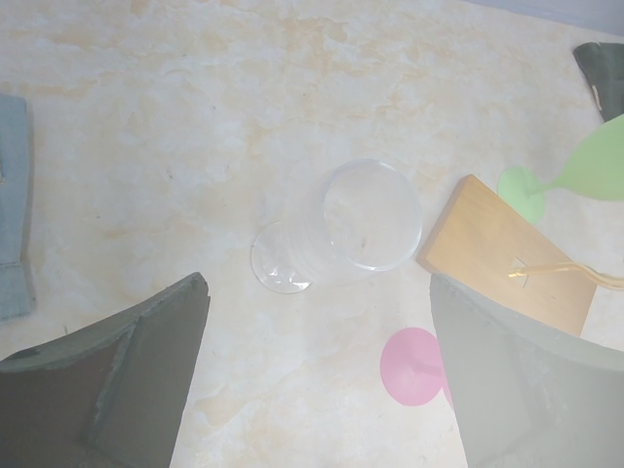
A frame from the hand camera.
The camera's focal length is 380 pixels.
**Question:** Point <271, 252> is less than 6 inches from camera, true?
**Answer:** No

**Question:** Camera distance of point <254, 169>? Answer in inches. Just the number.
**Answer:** 14.3

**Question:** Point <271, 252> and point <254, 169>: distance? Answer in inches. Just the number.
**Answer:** 3.2

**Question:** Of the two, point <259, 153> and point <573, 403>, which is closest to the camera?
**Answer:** point <573, 403>

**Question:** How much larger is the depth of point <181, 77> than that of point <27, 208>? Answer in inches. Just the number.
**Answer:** 2.4

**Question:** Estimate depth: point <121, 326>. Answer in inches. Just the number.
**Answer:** 3.6

